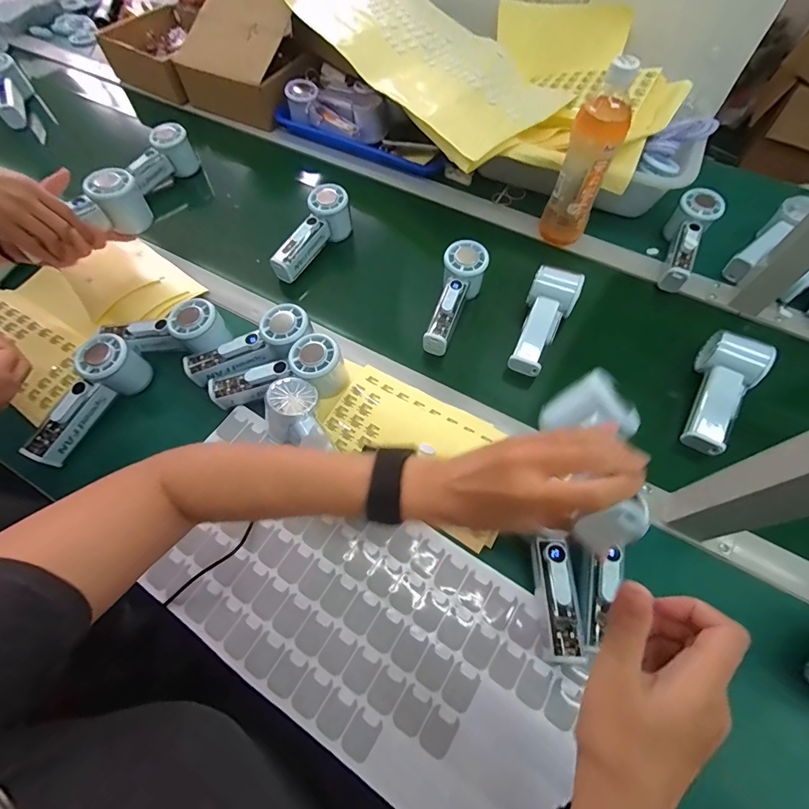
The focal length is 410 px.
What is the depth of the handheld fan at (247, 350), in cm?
49.0
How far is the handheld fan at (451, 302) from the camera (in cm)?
54.5
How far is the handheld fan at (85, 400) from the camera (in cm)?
47.4
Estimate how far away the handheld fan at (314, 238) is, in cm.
59.8
